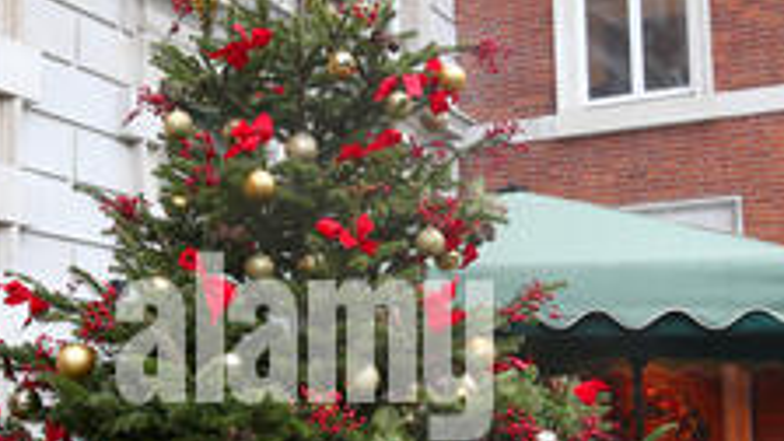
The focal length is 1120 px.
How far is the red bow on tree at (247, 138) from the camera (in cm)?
358.2
